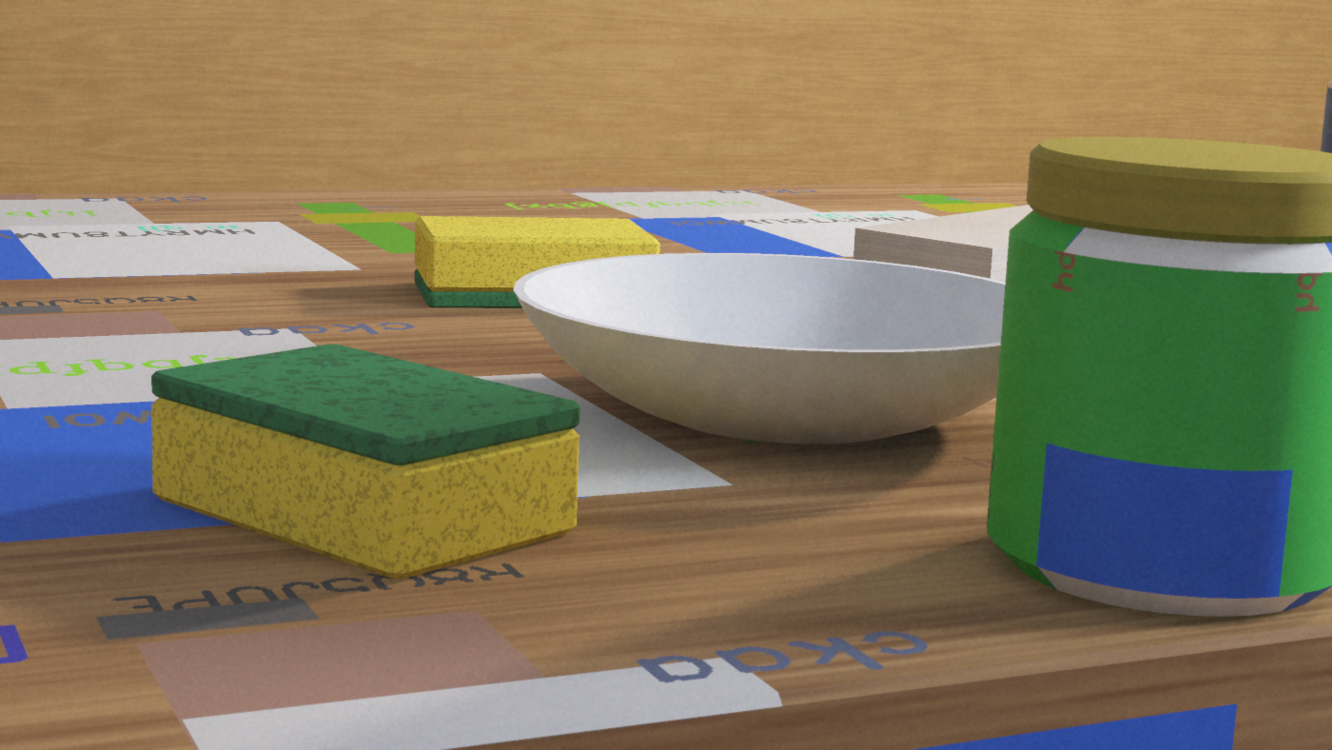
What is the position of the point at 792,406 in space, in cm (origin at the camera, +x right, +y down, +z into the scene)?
(3.3, 0.8, 54.3)

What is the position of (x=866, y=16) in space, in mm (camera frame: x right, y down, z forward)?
(333, -596, 3426)

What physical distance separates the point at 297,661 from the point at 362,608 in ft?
0.109

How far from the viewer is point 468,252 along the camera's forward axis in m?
0.758

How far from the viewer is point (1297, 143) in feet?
12.302

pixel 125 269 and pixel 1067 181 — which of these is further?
pixel 125 269

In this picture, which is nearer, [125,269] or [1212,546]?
[1212,546]

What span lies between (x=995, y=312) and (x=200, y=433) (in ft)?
0.884

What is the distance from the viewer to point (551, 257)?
76.5 cm

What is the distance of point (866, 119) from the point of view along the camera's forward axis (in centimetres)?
346.5

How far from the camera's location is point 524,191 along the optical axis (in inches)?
43.82

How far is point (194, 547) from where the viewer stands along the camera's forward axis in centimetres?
45.9

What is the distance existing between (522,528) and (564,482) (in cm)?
1.6

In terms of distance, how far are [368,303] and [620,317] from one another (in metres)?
0.149

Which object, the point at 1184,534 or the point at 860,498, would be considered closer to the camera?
the point at 1184,534

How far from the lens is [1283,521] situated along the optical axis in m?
0.433

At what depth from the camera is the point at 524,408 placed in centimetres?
46.6
